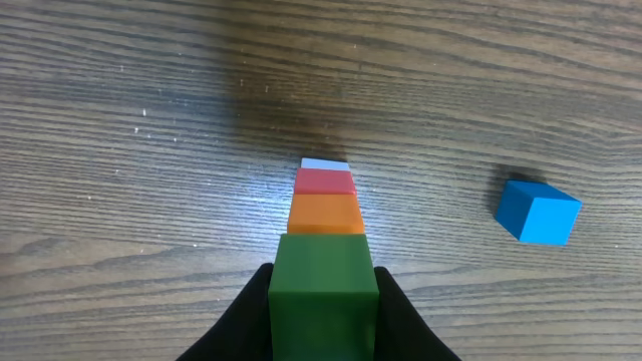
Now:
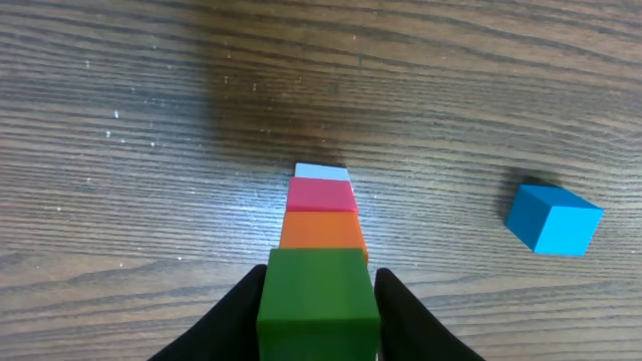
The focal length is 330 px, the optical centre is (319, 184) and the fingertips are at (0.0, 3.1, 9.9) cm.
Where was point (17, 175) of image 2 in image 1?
[55, 167]
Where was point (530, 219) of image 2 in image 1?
[516, 211]
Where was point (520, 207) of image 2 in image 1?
[507, 201]
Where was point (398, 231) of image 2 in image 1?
[395, 222]
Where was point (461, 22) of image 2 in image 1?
[450, 33]
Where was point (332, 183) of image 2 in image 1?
[335, 172]
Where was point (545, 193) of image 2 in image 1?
[530, 188]
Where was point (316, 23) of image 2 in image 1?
[321, 33]
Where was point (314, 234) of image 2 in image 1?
[317, 211]
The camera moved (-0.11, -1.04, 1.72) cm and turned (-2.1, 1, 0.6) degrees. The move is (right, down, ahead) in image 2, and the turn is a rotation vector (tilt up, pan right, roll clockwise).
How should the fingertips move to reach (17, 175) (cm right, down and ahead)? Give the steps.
Same point in image 1: (55, 167)
Lens distortion: small
With the camera's turn undone = (55, 167) rotated by (2.1, -1, -0.6) degrees = (45, 157)
Parallax in x = 45 - 17 = 28 px
Pixels from centre = 45 - 319 = -274 px
Depth = (focal length × move right - pixels from centre × move ahead) / parallax = (330 × (-0.11) - (-274) × 1.72) / 28 = (-36.3 - (-471.28)) / 28 = 434.98 / 28 = 15.5 cm
Right of the camera ≈ -14.4 cm
Down from the camera ≈ -0.4 cm
Offset = (right, down, depth) - fingertips = (-14.4, -0.4, 15.5) - (0.0, 3.1, 9.9) = (-14.4, -3.5, 5.6) cm
Would the fingertips close on that exact spot? no
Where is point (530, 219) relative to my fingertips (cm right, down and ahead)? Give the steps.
Same point in image 1: (516, 211)
Lens distortion: small
With the camera's turn undone = (516, 211) rotated by (2.1, -1, -0.6) degrees = (508, 197)
Parallax in x = 508 - 530 = -22 px
Pixels from centre = 508 - 319 = 189 px
Depth = (focal length × move right - pixels from centre × move ahead) / parallax = (330 × (-0.11) - 189 × 1.72) / (-22) = (-36.3 - 325.08) / (-22) = -361.38 / (-22) = 16.4 cm
Right of the camera = (x - centre x) × depth / focal length = (530 - 319) × 16.4 / 330 = 10.5 cm
Down from the camera = (y - centre y) × depth / focal length = (219 - 184) × 16.4 / 330 = 1.7 cm
Offset = (right, down, depth) - fingertips = (10.5, 1.7, 16.4) - (0.0, 3.1, 9.9) = (10.5, -1.4, 6.5) cm
Would the fingertips close on that exact spot? no
